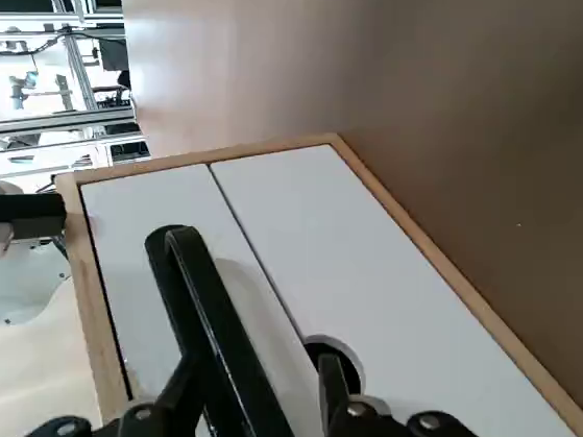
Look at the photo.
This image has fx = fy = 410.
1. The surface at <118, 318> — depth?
approximately 18.9 cm
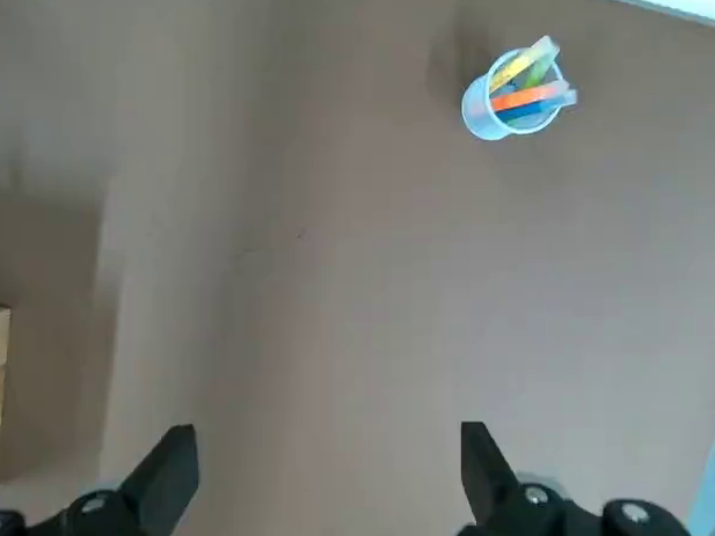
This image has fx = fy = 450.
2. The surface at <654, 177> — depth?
approximately 61.4 cm
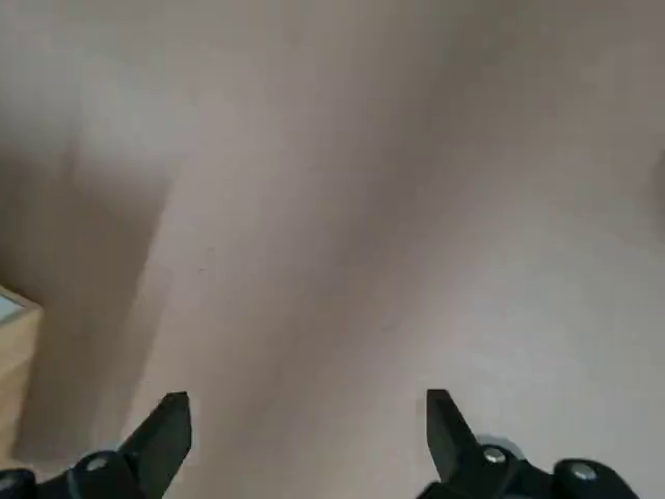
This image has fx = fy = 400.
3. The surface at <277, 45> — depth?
approximately 34.0 cm
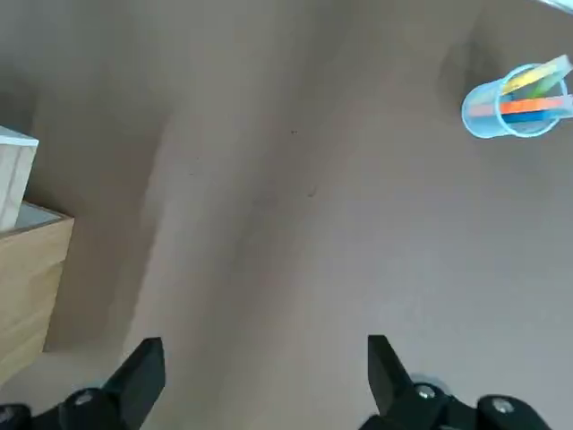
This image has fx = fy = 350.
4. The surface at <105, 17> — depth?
approximately 51.5 cm
